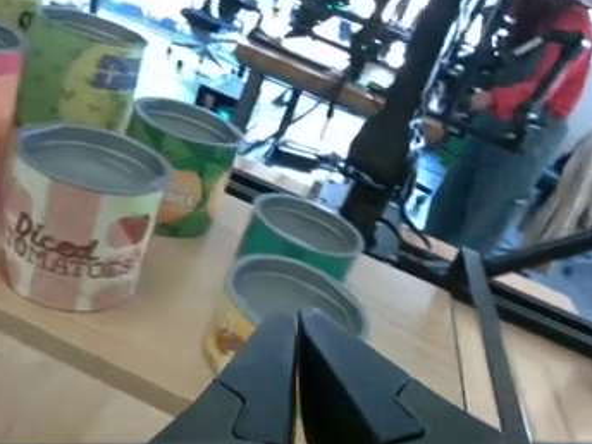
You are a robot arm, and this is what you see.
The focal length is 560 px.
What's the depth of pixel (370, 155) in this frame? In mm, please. 700 millimetres or so.
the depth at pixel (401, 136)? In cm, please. About 67.9 centimetres.
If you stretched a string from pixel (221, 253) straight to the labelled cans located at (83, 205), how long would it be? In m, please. Estimated: 0.121 metres.
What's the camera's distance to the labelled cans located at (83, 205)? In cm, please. Looks like 20.1 centimetres.
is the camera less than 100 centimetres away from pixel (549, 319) Yep
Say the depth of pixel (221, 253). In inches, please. Maybe 12.3 inches.
